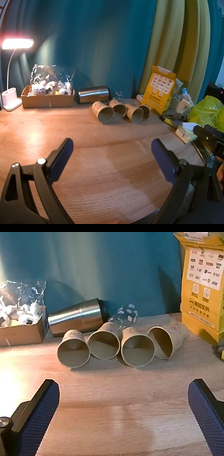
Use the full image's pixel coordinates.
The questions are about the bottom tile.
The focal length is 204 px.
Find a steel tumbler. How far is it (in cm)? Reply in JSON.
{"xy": [77, 320], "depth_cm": 55.0}
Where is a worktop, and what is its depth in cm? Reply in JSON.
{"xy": [126, 440], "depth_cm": 27.1}
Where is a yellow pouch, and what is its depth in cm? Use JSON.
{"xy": [208, 289], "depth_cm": 42.3}
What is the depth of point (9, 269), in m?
0.549
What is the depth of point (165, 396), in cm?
34.6
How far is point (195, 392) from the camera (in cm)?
10.2
